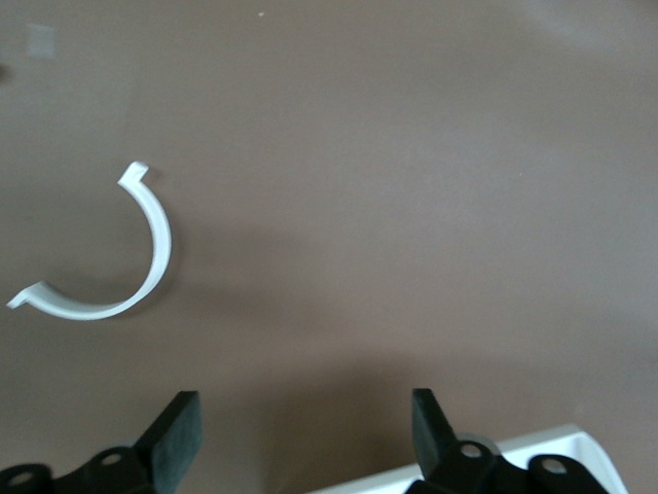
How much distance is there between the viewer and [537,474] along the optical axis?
0.315 ft

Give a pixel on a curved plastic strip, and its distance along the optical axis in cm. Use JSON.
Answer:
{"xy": [160, 248], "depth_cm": 41.1}

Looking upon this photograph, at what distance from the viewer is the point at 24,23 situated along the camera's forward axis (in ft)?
1.26

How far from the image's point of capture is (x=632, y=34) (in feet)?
1.42

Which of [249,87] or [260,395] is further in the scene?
[260,395]

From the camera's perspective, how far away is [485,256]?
1.496 feet

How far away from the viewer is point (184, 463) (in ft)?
0.44

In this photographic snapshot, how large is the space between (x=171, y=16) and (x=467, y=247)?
1.289 ft

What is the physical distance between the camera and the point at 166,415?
0.13m

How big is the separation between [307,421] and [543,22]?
516mm

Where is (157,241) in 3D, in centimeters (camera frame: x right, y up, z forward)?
(-17.7, 1.0, 40.4)

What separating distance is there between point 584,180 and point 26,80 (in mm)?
600

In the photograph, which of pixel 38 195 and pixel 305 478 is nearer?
pixel 38 195

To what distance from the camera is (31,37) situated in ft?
1.26

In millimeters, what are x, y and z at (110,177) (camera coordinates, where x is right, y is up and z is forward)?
(-230, 77, 410)

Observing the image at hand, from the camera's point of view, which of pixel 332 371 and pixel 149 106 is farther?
pixel 332 371

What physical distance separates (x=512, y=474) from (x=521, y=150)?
413 millimetres

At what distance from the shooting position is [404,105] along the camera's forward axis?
424 mm
